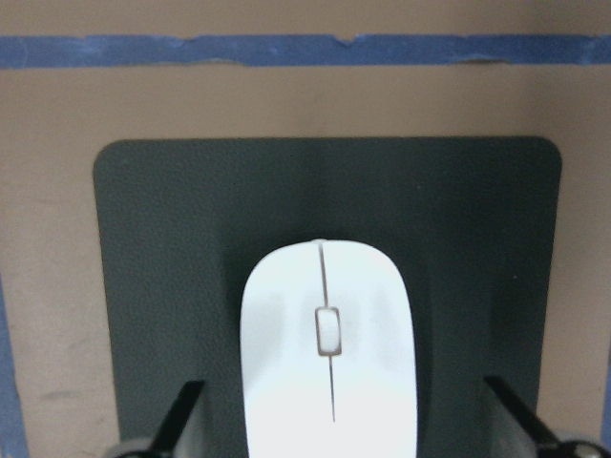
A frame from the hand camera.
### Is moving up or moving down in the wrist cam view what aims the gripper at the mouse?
up

